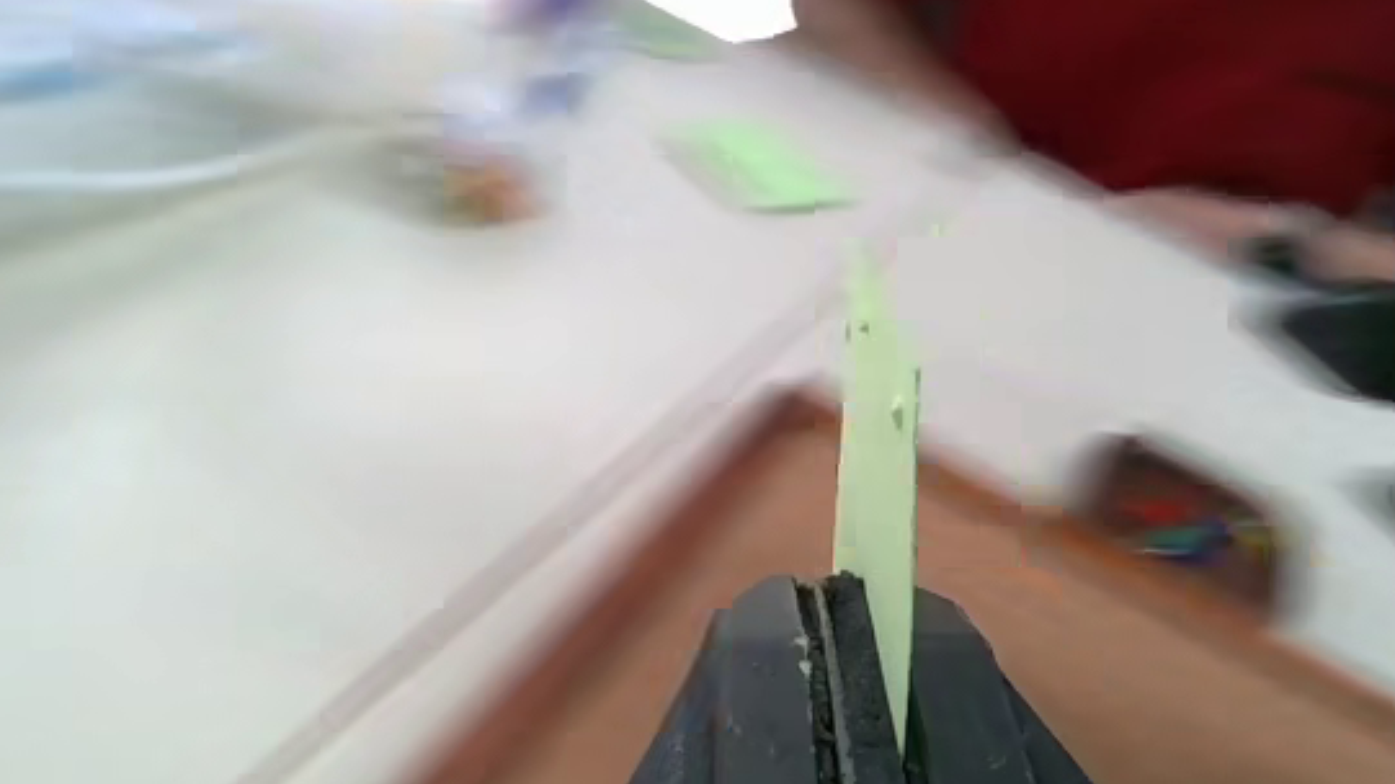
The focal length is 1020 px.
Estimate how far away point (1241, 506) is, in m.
0.41
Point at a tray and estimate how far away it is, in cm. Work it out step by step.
Position in the image: (1171, 501)
Edges: (1092, 474), (1281, 575)
Apparent size = √((1281 − 1092)² + (575 − 474)²) = 214 px
True size ≈ 8.0 cm
Distance from the camera = focal length × true size / apparent size = 1020 × 8.0 / 214 = 38.1 cm
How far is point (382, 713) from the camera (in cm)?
25.5
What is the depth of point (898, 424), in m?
0.09
